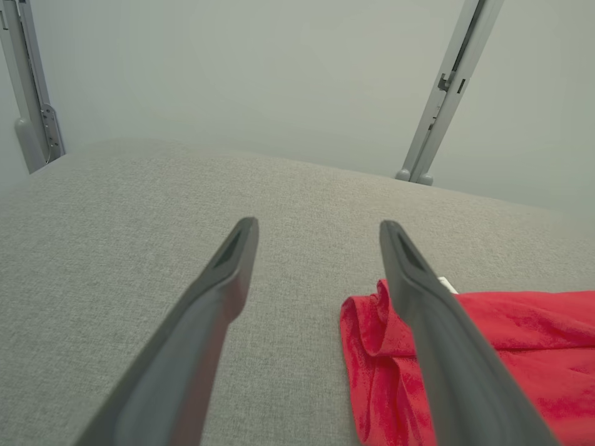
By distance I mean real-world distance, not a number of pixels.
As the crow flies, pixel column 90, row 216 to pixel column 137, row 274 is 10 centimeters.
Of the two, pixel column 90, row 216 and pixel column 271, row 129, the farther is pixel column 271, row 129.
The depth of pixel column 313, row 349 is 22 centimeters.
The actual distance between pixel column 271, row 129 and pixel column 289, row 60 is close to 17 centimeters.
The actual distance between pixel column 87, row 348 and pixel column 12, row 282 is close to 9 centimeters.
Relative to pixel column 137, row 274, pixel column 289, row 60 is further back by 46 centimeters.
